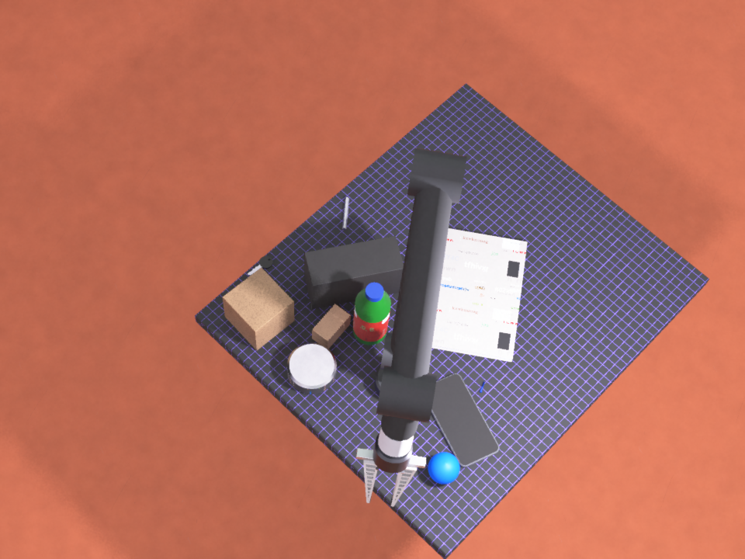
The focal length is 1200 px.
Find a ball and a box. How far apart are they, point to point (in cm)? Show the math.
Ball: at (444, 467), depth: about 197.0 cm
Box: at (351, 270), depth: about 207.2 cm
Offset across the image: about 35.7 cm
Depth offset = 207.2 - 197.0 = 10.2 cm
Total distance = sqrt(offset across the image^2 + depth offset^2) = sqrt(35.7^2 + 10.2^2) = 37.1 cm
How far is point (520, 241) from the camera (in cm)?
221.1
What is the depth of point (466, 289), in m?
2.161
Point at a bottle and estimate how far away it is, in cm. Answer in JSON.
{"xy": [371, 314], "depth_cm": 201.3}
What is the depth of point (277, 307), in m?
2.050
